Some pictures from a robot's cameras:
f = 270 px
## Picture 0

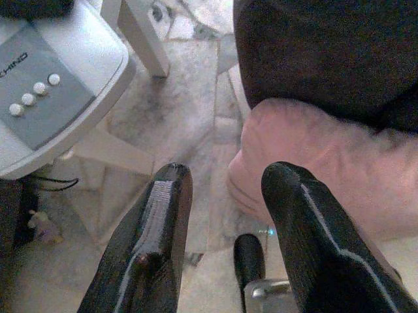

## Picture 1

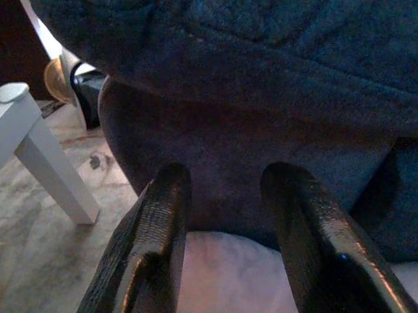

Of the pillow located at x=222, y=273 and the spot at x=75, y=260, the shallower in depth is the pillow located at x=222, y=273.
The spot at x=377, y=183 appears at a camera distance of 22.9 cm.
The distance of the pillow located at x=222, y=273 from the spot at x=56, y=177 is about 39.3 cm.
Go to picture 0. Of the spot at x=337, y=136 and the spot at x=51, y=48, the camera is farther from the spot at x=337, y=136.
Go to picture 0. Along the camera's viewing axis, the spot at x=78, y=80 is 31.8 cm out.
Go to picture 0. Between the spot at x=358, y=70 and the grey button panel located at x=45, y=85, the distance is 34.7 cm.
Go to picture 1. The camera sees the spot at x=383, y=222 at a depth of 24.1 cm.
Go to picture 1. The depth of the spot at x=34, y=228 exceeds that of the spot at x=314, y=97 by 52.2 cm.
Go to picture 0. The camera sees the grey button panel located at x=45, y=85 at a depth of 31.0 cm.
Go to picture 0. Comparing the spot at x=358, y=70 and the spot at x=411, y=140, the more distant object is the spot at x=411, y=140.
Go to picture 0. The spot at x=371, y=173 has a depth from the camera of 36.1 cm.
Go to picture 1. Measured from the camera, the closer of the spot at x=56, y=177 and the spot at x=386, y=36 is the spot at x=386, y=36.
